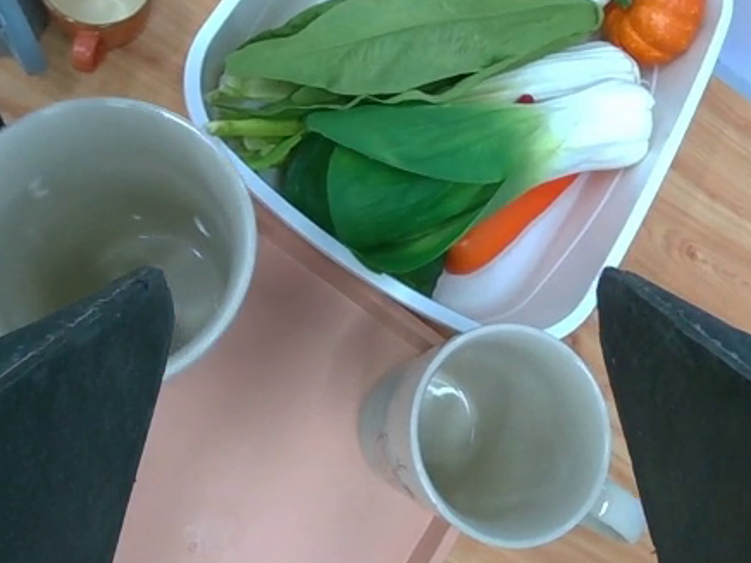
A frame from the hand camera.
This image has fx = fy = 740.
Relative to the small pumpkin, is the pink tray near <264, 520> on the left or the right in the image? left
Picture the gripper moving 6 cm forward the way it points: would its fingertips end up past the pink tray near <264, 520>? yes
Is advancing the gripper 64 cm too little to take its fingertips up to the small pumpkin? no
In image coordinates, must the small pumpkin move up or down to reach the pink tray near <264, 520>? down
